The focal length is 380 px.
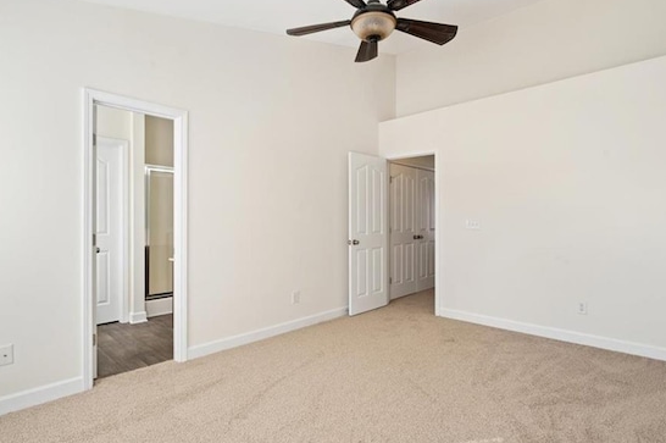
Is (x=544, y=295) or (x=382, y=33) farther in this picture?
(x=544, y=295)

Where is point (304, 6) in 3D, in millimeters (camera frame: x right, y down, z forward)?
(-257, -1923, 3393)

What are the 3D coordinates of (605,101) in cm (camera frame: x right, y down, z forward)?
(249, -109, 349)

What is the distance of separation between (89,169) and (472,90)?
4245 millimetres

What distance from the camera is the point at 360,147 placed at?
4.93 m

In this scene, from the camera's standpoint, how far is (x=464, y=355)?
3377 millimetres

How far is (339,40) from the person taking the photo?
4413mm

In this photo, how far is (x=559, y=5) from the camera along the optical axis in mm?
4065

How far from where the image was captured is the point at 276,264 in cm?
396

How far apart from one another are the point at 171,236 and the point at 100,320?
1312 millimetres

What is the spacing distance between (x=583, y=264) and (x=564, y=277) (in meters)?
0.22

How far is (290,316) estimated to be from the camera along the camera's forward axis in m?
4.11

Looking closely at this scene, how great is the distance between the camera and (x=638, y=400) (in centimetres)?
255

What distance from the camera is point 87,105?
2.69 metres

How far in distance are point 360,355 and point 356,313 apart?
132 cm

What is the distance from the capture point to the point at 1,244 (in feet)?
7.85

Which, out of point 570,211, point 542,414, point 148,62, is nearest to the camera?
point 542,414

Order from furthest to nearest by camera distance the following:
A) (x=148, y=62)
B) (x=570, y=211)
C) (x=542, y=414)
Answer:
(x=570, y=211)
(x=148, y=62)
(x=542, y=414)

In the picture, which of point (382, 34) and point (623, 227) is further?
point (623, 227)

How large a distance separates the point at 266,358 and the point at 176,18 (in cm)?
297

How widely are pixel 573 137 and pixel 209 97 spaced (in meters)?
3.45

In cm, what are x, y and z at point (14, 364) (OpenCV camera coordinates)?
(-204, 91, 246)

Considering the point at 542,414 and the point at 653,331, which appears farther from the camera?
the point at 653,331
